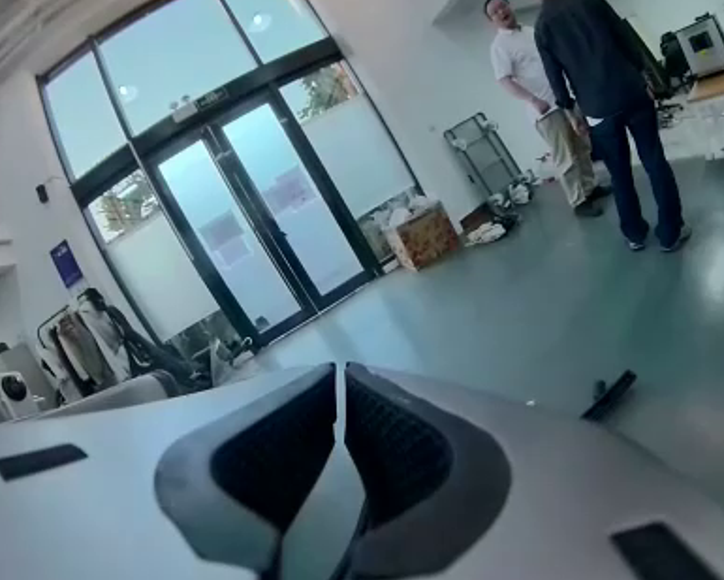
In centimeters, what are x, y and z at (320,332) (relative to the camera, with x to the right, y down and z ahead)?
(-39.3, 41.3, 277.5)

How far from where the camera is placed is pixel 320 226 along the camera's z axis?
302.1 centimetres

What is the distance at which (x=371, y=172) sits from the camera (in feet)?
9.964

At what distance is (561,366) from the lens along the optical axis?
1.107 metres

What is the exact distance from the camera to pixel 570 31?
799 mm

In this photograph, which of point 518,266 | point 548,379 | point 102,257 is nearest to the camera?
point 548,379

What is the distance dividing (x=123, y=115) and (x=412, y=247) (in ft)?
11.478

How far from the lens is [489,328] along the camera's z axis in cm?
158.7

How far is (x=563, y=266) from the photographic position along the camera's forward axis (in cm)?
162.5

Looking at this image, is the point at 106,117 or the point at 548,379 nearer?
the point at 548,379

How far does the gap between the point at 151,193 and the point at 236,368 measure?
82.23 inches

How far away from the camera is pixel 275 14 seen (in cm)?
229.5

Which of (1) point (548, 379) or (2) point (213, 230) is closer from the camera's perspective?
(1) point (548, 379)

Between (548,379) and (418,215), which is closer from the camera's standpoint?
(548,379)

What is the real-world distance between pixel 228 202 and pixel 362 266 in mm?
1626

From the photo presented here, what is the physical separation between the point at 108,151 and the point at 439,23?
13.922 feet

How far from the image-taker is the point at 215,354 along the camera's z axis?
8.532 feet

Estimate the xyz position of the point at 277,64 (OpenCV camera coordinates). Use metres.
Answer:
(-0.924, -2.431, 2.432)

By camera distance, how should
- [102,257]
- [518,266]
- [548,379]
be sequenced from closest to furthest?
[548,379] < [518,266] < [102,257]

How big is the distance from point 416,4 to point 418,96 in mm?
1344

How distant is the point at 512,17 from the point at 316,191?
2.392 meters

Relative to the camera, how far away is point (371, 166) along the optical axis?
3.022 meters

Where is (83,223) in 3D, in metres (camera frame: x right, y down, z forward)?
(-3.010, -0.565, 2.254)
